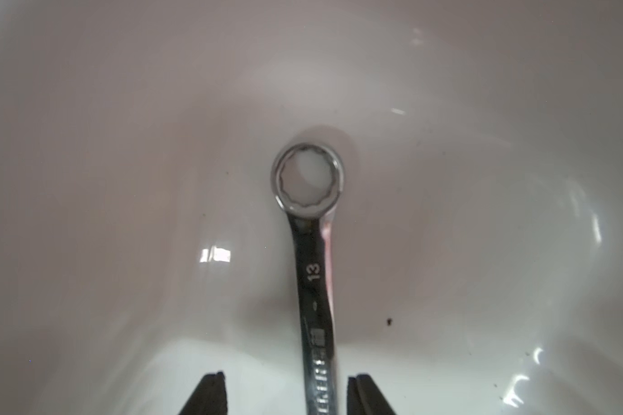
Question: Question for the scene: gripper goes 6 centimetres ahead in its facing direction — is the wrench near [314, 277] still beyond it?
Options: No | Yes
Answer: No

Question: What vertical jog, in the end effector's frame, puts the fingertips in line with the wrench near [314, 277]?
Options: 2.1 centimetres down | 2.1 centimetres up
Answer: 2.1 centimetres up

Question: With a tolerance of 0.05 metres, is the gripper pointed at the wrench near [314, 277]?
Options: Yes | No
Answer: Yes

